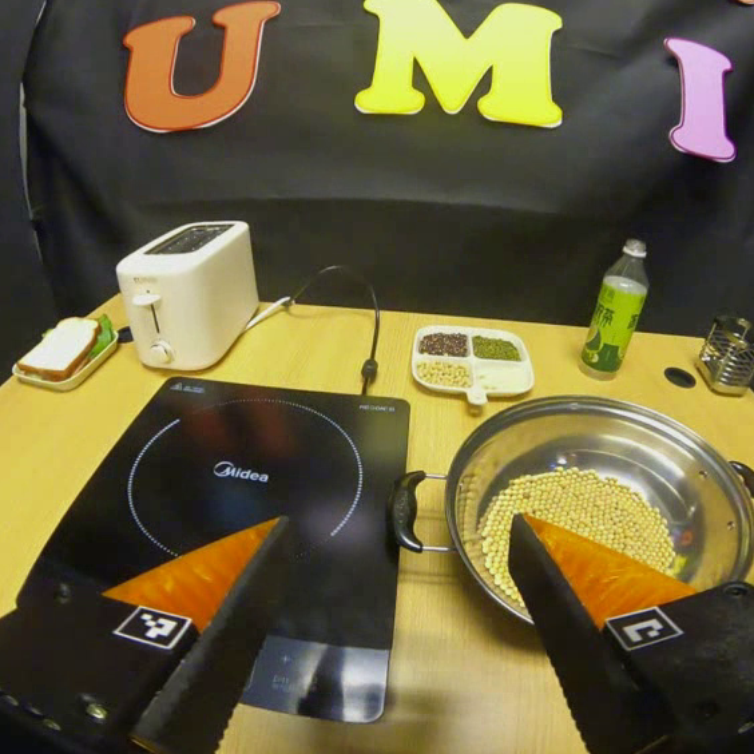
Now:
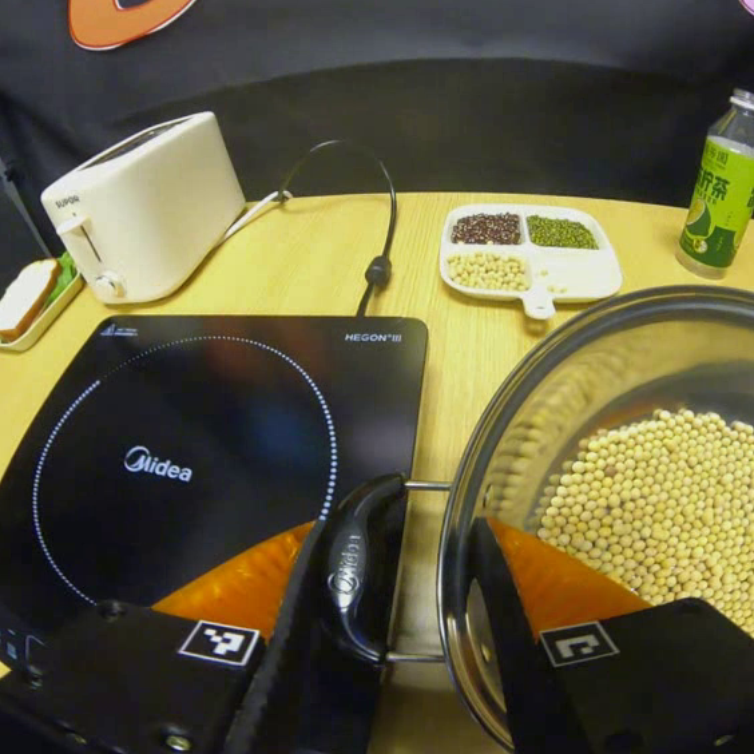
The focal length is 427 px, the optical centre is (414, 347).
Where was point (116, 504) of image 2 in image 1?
[208, 498]
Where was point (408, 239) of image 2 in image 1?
[388, 347]
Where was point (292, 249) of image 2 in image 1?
[300, 344]
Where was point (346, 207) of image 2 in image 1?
[340, 318]
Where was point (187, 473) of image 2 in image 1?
[265, 478]
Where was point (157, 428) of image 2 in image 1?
[234, 453]
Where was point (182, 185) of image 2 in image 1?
[226, 283]
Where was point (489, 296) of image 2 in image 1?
[444, 390]
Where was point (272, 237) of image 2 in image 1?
[283, 333]
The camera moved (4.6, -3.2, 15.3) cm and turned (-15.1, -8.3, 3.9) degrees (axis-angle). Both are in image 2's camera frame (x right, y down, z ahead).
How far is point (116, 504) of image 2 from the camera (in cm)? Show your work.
Same point in image 1: (208, 498)
Lens distortion: too large to triangulate
Depth by eye ≈ 16.3 cm
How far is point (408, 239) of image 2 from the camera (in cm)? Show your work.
Same point in image 1: (388, 347)
Lens distortion: too large to triangulate
Depth by eye ≈ 39.9 cm
